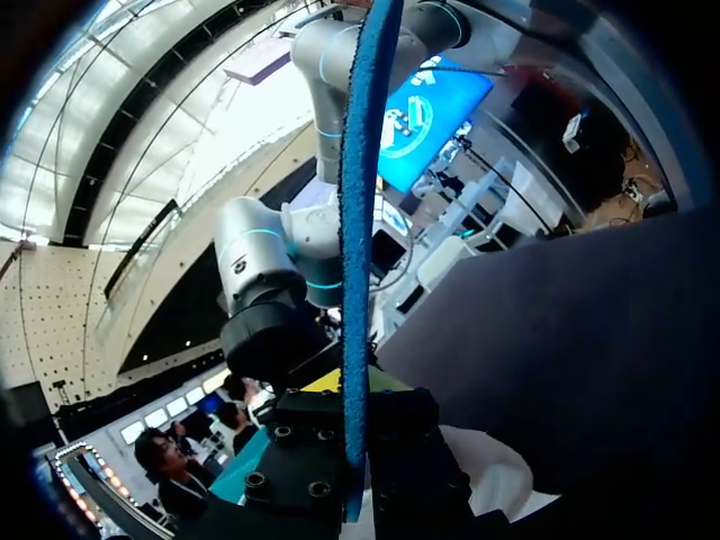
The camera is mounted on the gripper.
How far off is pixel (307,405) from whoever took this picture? 7.4 cm
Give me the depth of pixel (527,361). 21.7 cm
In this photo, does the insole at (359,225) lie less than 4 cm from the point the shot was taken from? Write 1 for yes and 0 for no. 0
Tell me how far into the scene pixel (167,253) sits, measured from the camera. 487.7 cm
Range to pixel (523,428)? 14.9 cm
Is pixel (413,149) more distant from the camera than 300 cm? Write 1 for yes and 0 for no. 0
